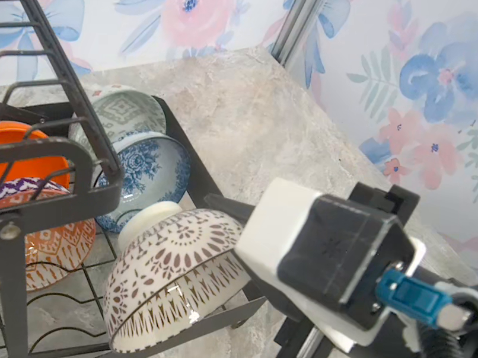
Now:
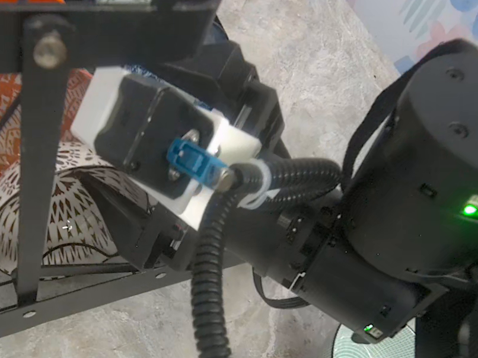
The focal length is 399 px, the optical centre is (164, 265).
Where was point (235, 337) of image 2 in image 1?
out of view
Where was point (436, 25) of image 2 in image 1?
[393, 111]
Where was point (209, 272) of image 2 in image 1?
moved
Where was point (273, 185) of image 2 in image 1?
moved
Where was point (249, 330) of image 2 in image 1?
out of view
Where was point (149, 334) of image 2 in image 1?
out of view
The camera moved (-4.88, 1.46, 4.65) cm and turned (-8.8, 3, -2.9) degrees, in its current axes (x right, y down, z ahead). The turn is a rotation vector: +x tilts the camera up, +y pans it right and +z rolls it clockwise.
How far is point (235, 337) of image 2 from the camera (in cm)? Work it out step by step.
In image 1: out of view, so can't triangulate
Estimated depth ≈ 36.6 cm
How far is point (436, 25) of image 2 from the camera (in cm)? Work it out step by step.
In image 1: (393, 111)
Lens distortion: small, but non-square pixels can throw off triangulation
Estimated depth ≈ 61.6 cm
